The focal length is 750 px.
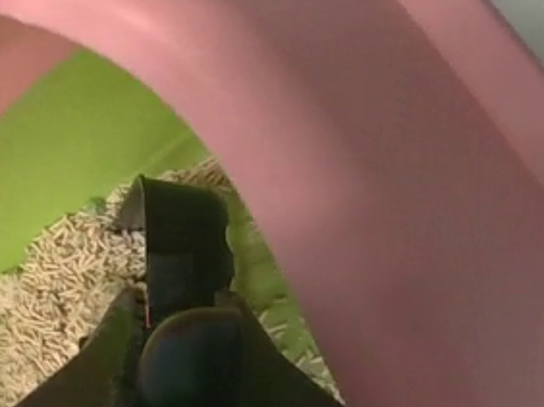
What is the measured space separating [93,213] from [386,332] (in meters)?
0.21

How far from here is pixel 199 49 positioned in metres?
0.10

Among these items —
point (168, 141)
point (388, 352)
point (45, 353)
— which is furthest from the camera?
point (45, 353)

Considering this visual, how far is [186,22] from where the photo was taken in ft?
0.33

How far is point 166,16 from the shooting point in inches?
3.94

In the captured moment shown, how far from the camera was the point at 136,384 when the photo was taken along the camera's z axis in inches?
3.84

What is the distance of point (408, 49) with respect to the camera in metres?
0.14

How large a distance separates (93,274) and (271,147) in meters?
0.20

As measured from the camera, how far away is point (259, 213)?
99mm

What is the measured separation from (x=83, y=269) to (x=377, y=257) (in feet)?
0.69

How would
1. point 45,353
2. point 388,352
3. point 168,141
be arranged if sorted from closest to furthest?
point 388,352
point 168,141
point 45,353

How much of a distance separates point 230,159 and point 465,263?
0.115 feet

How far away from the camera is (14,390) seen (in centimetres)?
29.3

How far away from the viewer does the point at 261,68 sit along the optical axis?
100mm

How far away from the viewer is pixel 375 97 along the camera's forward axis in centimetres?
11.5

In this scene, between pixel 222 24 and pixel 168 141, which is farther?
pixel 168 141

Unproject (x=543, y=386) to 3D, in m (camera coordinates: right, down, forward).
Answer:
(0.035, 0.024, 0.102)

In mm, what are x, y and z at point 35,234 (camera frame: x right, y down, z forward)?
(-91, 12, 283)

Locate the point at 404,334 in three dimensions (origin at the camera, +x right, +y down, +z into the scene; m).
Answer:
(0.016, 0.016, 0.091)

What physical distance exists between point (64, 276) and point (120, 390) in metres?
0.20

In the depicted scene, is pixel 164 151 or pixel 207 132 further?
pixel 164 151

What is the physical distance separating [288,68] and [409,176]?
0.02m

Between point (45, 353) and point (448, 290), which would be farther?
point (45, 353)
